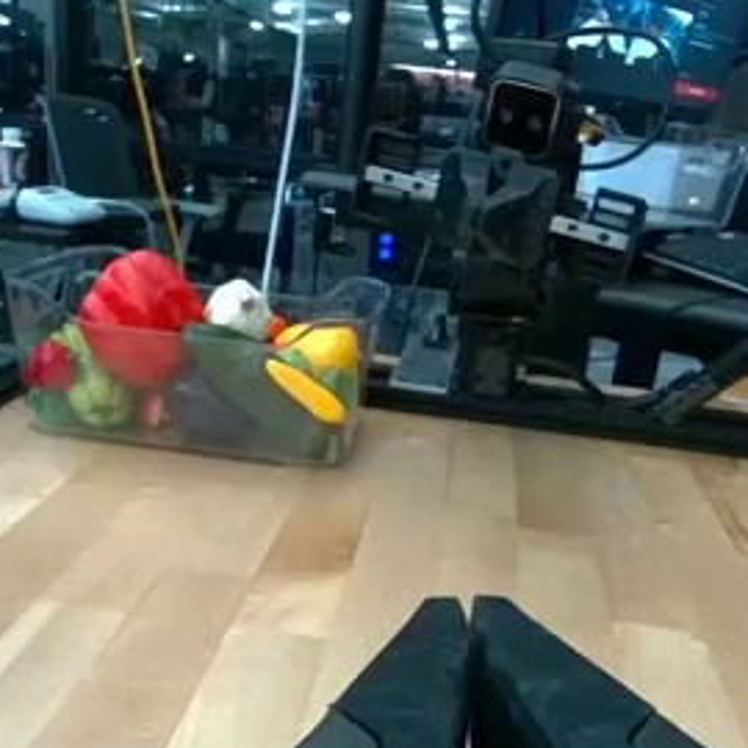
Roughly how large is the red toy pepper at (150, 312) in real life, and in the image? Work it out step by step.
True size ~ 8.2 cm
Opposite edges: (101, 362), (184, 279)
Size in the image = sqrt((184 - 101)**2 + (362 - 279)**2) = 117 px
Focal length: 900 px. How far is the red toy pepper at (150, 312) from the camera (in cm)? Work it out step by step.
Distance from the camera = focal length * true size / size in the image = 900 * 8.2 / 117 = 63.1 cm
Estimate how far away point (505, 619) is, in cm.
9.7
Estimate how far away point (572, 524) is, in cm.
57.5
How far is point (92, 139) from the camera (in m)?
2.742
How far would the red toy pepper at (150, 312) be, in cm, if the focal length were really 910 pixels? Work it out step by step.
Distance from the camera = focal length * true size / size in the image = 910 * 8.2 / 117 = 63.8 cm
